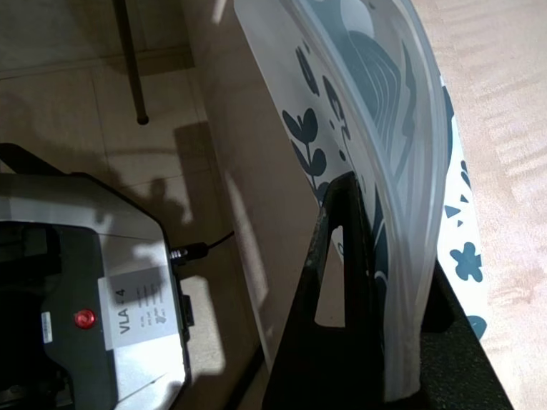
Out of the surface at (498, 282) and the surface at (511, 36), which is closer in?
the surface at (498, 282)
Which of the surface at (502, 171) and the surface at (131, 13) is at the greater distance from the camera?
the surface at (131, 13)
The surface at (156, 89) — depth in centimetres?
107.8 centimetres
